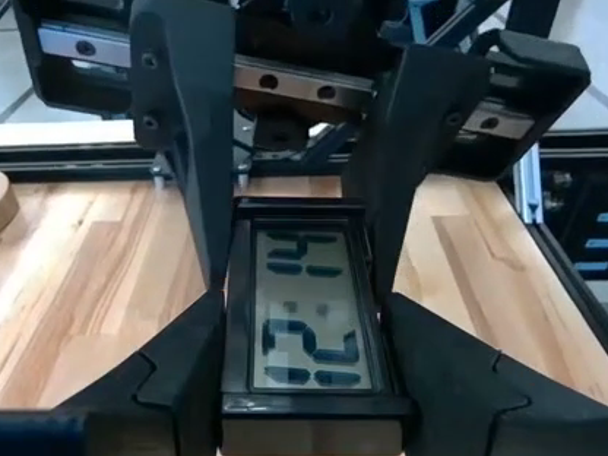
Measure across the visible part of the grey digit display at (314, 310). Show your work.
True span ≈ 2.2 cm
Endpoints: (255, 310), (360, 310)
Span in the image = 360 − 255 = 105 px
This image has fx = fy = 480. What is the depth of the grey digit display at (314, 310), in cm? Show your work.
Depth = focal length × true span / span in the image = 480 × 2.2 / 105 = 10.1 cm
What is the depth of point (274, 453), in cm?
8.5
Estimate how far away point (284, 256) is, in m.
0.11
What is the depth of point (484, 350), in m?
0.08
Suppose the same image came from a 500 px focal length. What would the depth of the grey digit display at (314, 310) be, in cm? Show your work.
Depth = focal length × true span / span in the image = 500 × 2.2 / 105 = 10.5 cm
